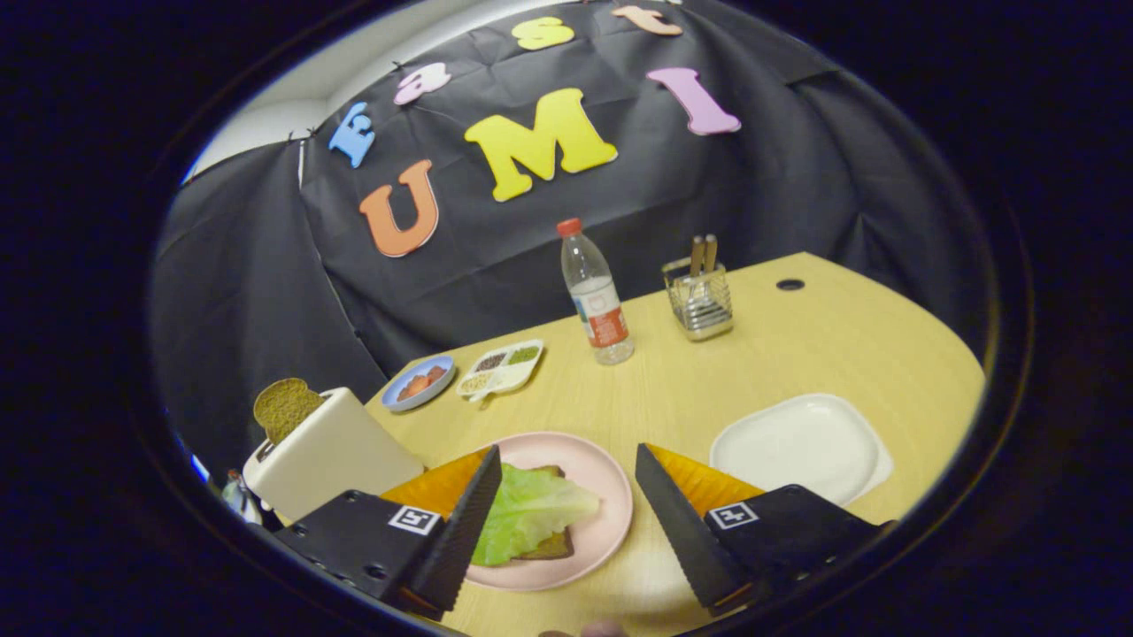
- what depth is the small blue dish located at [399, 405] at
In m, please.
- 0.477 m
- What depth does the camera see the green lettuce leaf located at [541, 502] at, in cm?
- 18.6 cm
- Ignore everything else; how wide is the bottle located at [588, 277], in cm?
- 6.0 cm
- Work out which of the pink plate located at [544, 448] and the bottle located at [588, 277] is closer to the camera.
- The pink plate
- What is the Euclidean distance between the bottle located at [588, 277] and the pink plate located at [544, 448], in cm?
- 24.6 cm
